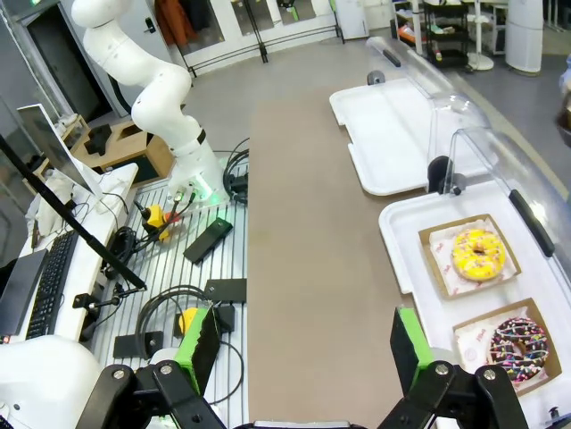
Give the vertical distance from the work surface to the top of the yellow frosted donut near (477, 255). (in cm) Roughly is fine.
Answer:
3
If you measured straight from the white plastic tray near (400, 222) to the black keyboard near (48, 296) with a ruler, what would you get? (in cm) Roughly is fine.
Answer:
98
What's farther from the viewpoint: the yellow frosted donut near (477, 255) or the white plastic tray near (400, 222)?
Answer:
white plastic tray
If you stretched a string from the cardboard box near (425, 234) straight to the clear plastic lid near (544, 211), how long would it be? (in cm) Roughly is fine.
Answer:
23
